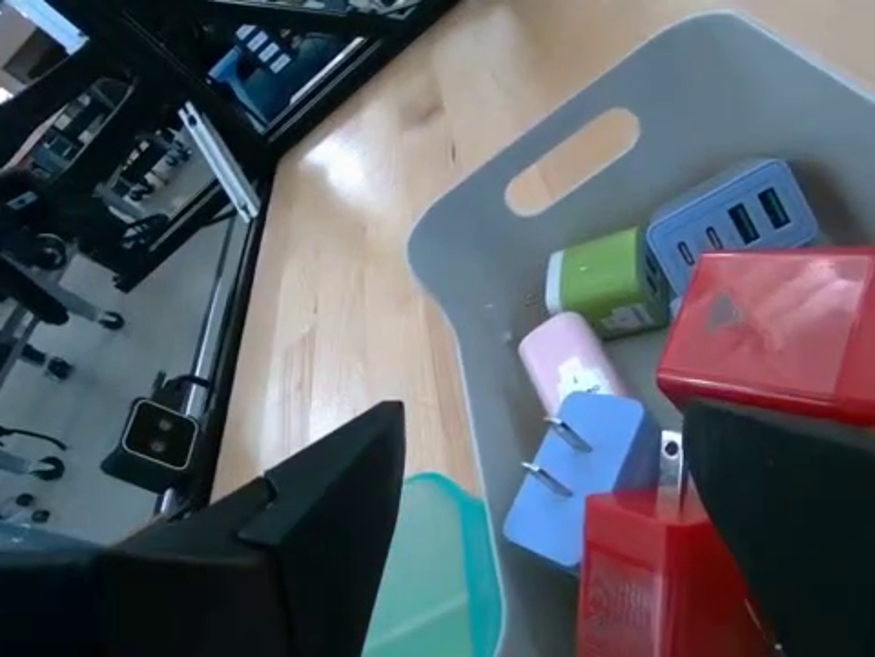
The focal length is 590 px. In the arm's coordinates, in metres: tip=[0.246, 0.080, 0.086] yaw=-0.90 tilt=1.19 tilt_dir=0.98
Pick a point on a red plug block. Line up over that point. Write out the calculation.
Red plug block: pixel (799, 338)
Where the gripper would land: (643, 499)
Error right in the image ≈ 0.042 m
Error up in the image ≈ 0.032 m
Image right, in the arm's axes = (cos(yaw), sin(yaw)) = (cos(-0.90), sin(-0.90)) = (0.622, -0.783)
Image up, in the arm's axes = (-sin(yaw), cos(yaw)) = (0.783, 0.622)
Move = error right × image right + error up × image up = 0.042 × (0.622, -0.783) + 0.032 × (0.783, 0.622) = (0.051, -0.013) m
Goal = tip + move = (0.246, 0.080) + (0.051, -0.013) = (0.297, 0.067) m
Length of the move = √(0.051² + (-0.013)²) = 0.053 m
Lined up before moving (within 0.02 m)? 0.053 ≥ 0.02, so no
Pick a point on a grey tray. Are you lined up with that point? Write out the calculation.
Grey tray: pixel (462, 274)
Where the gripper would land: (643, 499)
Error right in the image ≈ -0.061 m
Error up in the image ≈ 0.113 m
Image right, in the arm's axes = (cos(yaw), sin(yaw)) = (cos(-0.90), sin(-0.90)) = (0.622, -0.783)
Image up, in the arm's axes = (-sin(yaw), cos(yaw)) = (0.783, 0.622)
Move = error right × image right + error up × image up = -0.061 × (0.622, -0.783) + 0.113 × (0.783, 0.622) = (0.051, 0.118) m
Goal = tip + move = (0.246, 0.080) + (0.051, 0.118) = (0.297, 0.198) m
Length of the move = √(0.051² + 0.118²) = 0.129 m
Lined up (within 0.02 m)? 0.129 ≥ 0.02, so no
